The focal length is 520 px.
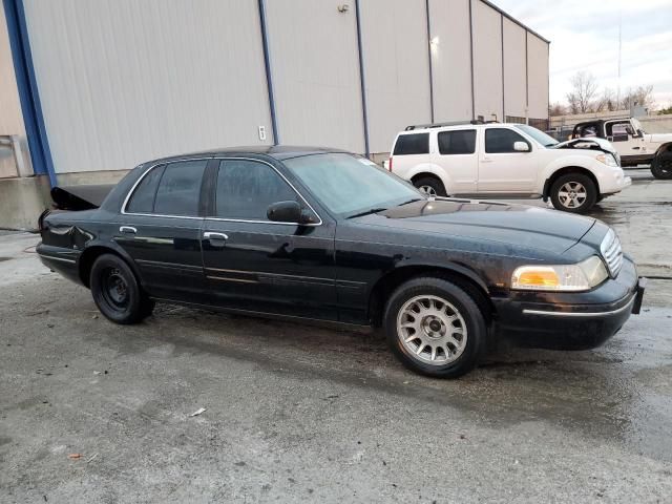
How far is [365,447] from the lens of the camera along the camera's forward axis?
273 cm

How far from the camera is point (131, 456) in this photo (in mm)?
2766

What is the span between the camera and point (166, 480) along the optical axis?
254 centimetres

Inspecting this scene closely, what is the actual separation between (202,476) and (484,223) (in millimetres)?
2303

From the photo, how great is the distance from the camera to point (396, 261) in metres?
3.37

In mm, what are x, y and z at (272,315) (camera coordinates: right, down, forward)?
(-489, 489, 3992)

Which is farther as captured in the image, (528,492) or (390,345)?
(390,345)

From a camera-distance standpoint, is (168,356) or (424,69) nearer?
(168,356)

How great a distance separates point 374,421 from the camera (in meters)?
2.99

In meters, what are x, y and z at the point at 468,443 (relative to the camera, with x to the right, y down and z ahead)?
(0.70, 1.01, 2.72)

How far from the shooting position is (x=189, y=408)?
10.7 ft

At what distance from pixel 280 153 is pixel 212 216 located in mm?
746

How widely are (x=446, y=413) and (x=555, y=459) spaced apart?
2.15ft

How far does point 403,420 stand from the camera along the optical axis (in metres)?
2.99

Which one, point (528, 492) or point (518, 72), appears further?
point (518, 72)

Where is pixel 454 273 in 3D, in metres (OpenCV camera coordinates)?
(0.75, 0.14, 3.29)

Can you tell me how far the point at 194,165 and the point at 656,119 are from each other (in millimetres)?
32929

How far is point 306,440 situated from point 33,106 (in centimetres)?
1046

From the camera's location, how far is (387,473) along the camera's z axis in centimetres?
251

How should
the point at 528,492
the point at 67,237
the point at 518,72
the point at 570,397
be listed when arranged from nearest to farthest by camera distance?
the point at 528,492, the point at 570,397, the point at 67,237, the point at 518,72

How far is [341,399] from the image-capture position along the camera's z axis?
328cm

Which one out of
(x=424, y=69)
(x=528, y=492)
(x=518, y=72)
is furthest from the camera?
(x=518, y=72)

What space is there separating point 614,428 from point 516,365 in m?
0.89
